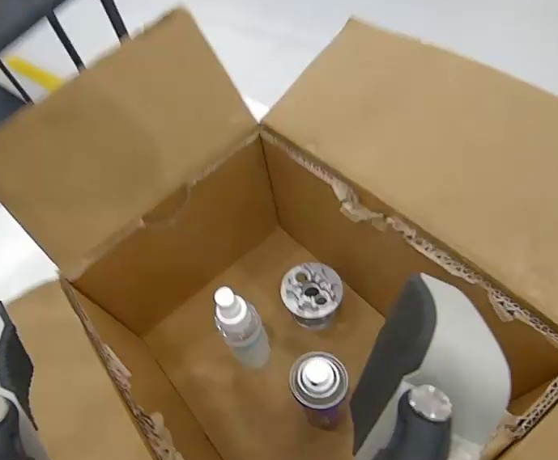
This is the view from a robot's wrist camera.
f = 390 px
Operator: Looking at this photo, is the purple aerosol can @ (317, 390) or the holed metal lid @ (311, 293) farther from where the picture was taken?
Robot: the holed metal lid
Operator: Distance between the holed metal lid @ (311, 293) and the spot at pixel (121, 374) please
I need it in cm.
Robot: 19.3 cm
Operator: What's the distance from my viewpoint to the spot at pixel (138, 120)? I need it in cm.
Robot: 35.0 cm
